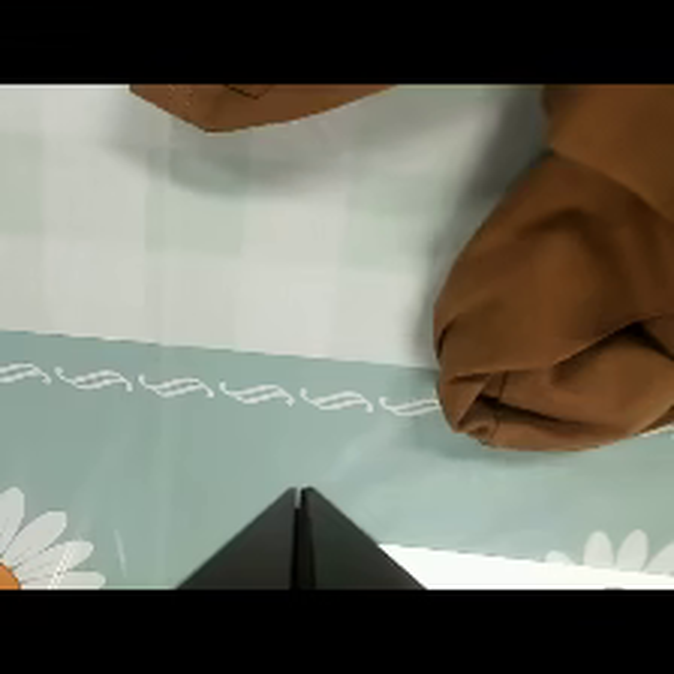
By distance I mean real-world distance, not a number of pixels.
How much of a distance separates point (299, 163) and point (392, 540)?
0.188 m

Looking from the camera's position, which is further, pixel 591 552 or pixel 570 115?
pixel 591 552

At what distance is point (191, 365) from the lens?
311mm

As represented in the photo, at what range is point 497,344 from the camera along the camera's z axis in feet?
0.891

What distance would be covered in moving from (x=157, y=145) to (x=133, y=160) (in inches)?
0.46

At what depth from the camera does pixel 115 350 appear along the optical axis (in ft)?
1.008

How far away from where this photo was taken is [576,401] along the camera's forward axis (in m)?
0.280

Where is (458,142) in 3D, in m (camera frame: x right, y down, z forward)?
(0.067, -0.093, 0.277)

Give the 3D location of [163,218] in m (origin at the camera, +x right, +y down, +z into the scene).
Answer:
(-0.053, -0.065, 0.286)

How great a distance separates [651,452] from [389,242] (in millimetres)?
165

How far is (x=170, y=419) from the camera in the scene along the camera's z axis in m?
0.320

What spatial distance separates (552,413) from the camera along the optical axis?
0.288 meters

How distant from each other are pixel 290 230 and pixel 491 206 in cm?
8.4

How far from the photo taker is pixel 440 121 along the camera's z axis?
274 millimetres

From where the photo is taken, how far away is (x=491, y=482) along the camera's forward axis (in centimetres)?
33.5

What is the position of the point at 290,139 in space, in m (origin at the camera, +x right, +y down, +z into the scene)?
(-0.001, -0.094, 0.275)

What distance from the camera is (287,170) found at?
28.0 centimetres

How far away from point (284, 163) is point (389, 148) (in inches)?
1.68

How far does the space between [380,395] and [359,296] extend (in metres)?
0.048
